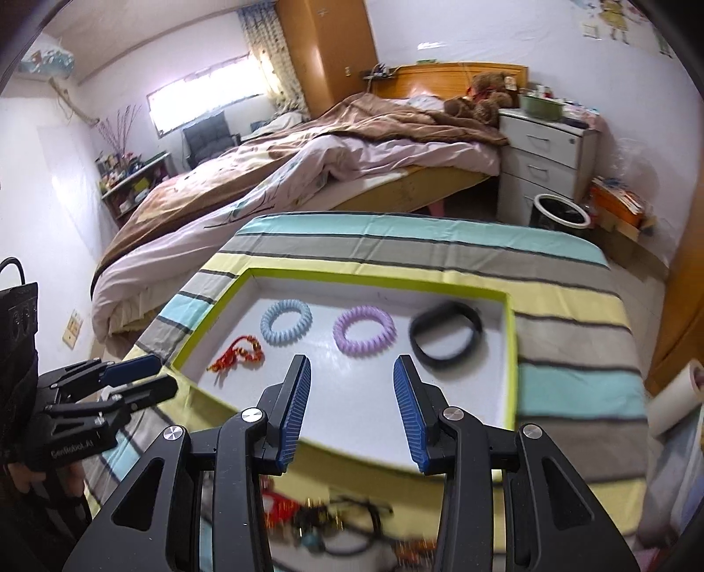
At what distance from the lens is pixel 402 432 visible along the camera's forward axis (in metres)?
0.171

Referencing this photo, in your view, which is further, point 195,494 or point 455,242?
point 455,242

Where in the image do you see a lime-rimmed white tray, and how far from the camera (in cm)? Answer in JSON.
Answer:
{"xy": [511, 352], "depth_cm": 16.5}

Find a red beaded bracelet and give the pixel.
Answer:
(236, 351)

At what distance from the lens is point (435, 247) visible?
12.33 inches

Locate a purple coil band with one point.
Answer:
(364, 331)

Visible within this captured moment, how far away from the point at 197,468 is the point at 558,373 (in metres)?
0.244

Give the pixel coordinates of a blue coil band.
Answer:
(286,322)

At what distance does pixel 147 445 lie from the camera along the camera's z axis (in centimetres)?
18.3

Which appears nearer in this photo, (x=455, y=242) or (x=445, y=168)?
(x=455, y=242)

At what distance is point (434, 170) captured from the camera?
90.1 cm

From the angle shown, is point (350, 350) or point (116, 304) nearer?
point (350, 350)

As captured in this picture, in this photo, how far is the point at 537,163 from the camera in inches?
32.63

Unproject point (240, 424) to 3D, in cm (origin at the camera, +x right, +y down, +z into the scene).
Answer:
(-3.3, 3.9, 7.0)

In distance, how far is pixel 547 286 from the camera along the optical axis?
23.3 centimetres

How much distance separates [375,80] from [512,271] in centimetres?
239.4

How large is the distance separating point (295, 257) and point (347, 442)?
9.91 inches

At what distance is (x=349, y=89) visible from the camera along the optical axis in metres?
1.861

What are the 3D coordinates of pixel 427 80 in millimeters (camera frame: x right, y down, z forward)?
(553, -1538, 1431)

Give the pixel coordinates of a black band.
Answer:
(447, 339)

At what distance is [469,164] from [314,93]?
195.7 cm

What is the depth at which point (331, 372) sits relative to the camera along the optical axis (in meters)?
0.219
